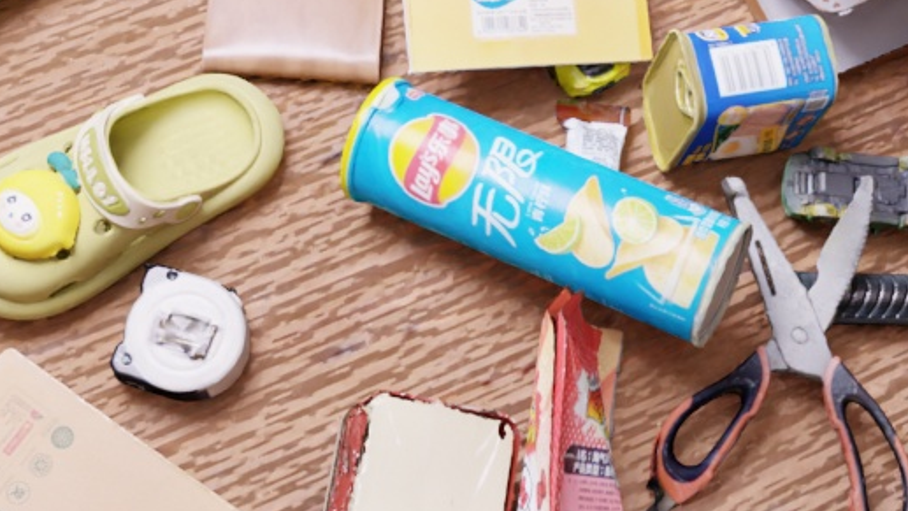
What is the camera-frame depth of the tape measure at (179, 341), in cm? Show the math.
Edges: (126, 319), (248, 359)
Physical size across the view ~ 6.8 cm
Apparent size = sqrt((248 - 126)**2 + (359 - 319)**2) = 128 px
Focal length ~ 1610 px
Distance from the camera = focal length * physical size / apparent size = 1610 * 6.8 / 128 = 85.5 cm
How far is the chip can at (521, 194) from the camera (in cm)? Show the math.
Edges: (351, 126), (734, 290)
Physical size across the view ~ 21.9 cm
Apparent size = sqrt((734 - 351)**2 + (290 - 126)**2) = 417 px
Distance from the camera = focal length * physical size / apparent size = 1610 * 21.9 / 417 = 84.6 cm
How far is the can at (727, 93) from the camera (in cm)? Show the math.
Edges: (642, 106), (836, 71)
Physical size across the view ~ 10.9 cm
Apparent size = sqrt((836 - 642)**2 + (106 - 71)**2) = 197 px
Distance from the camera = focal length * physical size / apparent size = 1610 * 10.9 / 197 = 89.1 cm
